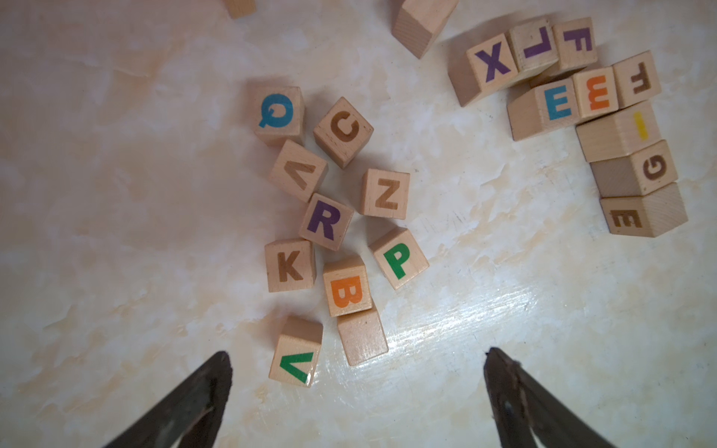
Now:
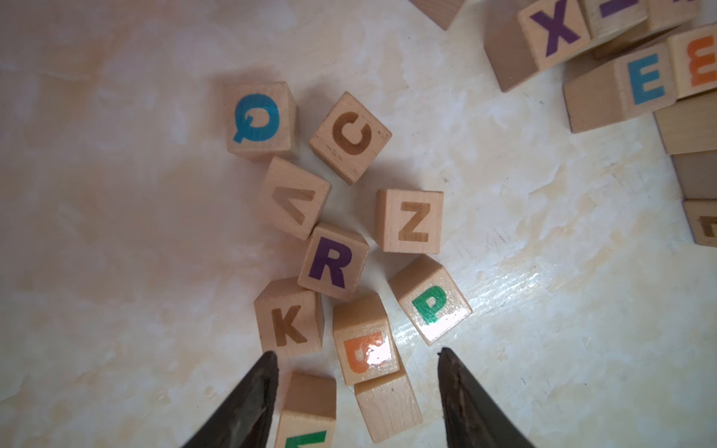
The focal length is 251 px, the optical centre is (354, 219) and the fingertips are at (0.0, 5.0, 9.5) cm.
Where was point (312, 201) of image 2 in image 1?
[313, 173]
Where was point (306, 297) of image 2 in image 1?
[304, 245]
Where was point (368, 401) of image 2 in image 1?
[347, 330]
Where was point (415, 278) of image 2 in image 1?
[387, 240]
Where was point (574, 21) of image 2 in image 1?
[506, 59]
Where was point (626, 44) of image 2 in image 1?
[549, 78]
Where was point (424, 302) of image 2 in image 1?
[393, 255]
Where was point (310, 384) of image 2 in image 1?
[301, 323]
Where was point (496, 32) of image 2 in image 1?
[455, 63]
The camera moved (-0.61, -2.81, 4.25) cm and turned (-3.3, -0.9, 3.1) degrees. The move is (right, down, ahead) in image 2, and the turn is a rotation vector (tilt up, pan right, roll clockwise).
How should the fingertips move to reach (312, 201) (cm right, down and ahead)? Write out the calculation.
Same point in image 1: (313, 173)
Lens distortion: small, but non-square pixels can throw off triangulation
Depth by eye ≈ 12.2 cm
Right of the camera = (x − centre x) × depth / focal length = (312 − 354) × 12.2 / 251 = -2.0 cm
Down from the camera = (y − centre y) × depth / focal length = (201 − 219) × 12.2 / 251 = -0.9 cm
Offset = (right, down, depth) − fingertips = (-2.0, -0.9, 12.2) − (0.0, 5.0, 9.5) = (-2.0, -5.9, 2.7) cm
Would the fingertips close on that exact spot? no
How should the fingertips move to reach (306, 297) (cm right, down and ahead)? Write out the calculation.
Same point in image 1: (304, 245)
Lens distortion: small
Corrected for the turn = (304, 245) rotated by (3.3, 0.9, -3.1) degrees = (309, 233)
Shift in y = 233 − 297 = -64 px
Pixels from centre = 233 − 219 = 14 px
Depth = (focal length × move down − pixels from centre × move ahead) / shift = (251 × (-2.81) − 14 × 4.25) / (-64) = (-705.31 − 59.5) / (-64) = -764.81 / (-64) = 12.0 cm
Right of the camera ≈ -2.3 cm
Down from the camera ≈ 3.5 cm
Offset = (right, down, depth) − fingertips = (-2.3, 3.5, 12.0) − (0.0, 5.0, 9.5) = (-2.3, -1.5, 2.5) cm
Would the fingertips close on that exact spot? no
